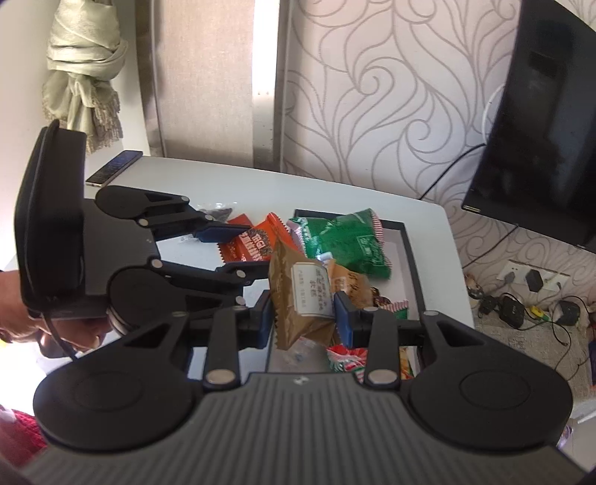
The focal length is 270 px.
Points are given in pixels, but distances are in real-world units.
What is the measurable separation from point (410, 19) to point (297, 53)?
241 millimetres

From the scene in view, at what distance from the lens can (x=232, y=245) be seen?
23.0 centimetres

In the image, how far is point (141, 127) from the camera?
2.063ft

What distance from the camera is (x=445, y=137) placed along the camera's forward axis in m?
0.518

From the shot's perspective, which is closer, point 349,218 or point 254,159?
point 349,218

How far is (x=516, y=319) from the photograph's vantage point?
0.667 meters

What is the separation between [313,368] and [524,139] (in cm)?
54.5

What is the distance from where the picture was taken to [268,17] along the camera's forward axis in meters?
0.398

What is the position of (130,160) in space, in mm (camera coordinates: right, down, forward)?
(-408, -163, 552)

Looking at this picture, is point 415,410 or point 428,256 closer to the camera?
point 415,410

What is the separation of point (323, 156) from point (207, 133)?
281 millimetres

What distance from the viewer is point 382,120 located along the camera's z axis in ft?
1.762

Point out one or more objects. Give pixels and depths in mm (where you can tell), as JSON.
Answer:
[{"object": "brown snack packet", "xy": [298, 294], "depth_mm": 117}, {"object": "orange packet", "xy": [257, 242]}, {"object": "white table", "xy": [260, 186], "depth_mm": 506}, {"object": "tan packet", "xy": [353, 287]}, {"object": "green packet", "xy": [346, 239], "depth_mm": 319}, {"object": "tray", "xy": [410, 257], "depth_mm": 349}]

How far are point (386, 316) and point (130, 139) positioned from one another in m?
0.833

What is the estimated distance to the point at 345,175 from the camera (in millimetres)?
643

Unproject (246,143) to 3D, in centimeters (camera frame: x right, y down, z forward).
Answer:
(-12.5, -19.4, 59.6)

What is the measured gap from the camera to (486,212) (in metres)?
0.513

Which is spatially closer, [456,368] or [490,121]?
[456,368]
